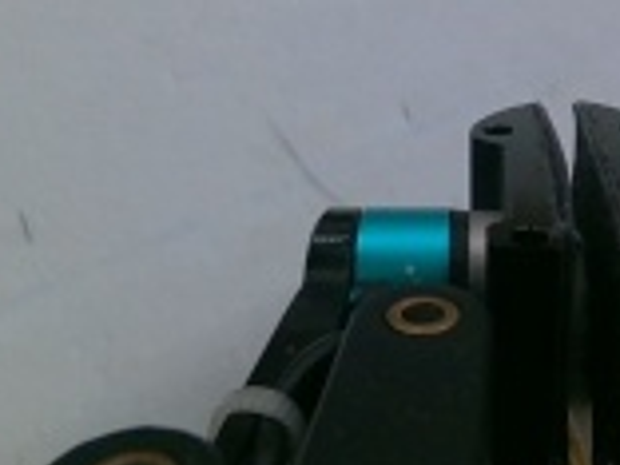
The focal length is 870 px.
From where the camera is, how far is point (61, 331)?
0.140 meters

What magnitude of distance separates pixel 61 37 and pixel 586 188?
0.117 m

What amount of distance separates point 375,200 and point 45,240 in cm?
5.3

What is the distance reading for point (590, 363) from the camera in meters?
0.087

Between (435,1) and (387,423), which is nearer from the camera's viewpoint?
(387,423)

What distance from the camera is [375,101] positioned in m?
0.161

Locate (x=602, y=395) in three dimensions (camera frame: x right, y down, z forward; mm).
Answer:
(29, 16, 84)

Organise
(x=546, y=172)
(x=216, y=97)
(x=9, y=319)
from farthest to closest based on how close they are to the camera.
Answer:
1. (x=216, y=97)
2. (x=9, y=319)
3. (x=546, y=172)

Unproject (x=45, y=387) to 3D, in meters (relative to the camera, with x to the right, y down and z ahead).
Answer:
(-0.037, 0.022, 0.136)

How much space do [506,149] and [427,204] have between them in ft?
0.177

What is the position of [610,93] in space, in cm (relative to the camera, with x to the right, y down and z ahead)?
(5.8, -2.7, 15.9)

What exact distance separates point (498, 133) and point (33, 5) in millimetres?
112

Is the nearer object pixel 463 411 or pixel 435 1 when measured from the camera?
pixel 463 411

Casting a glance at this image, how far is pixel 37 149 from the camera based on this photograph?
159 millimetres

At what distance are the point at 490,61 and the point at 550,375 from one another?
0.323 ft

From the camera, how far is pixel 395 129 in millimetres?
157

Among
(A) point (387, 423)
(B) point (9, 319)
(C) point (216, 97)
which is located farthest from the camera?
(C) point (216, 97)

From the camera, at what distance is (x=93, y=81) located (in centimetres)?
16.7

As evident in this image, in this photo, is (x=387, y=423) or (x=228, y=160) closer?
(x=387, y=423)

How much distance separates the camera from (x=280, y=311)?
0.139 metres

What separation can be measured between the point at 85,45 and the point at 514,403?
0.397 ft

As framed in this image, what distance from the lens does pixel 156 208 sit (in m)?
0.151

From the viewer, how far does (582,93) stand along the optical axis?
15.9cm
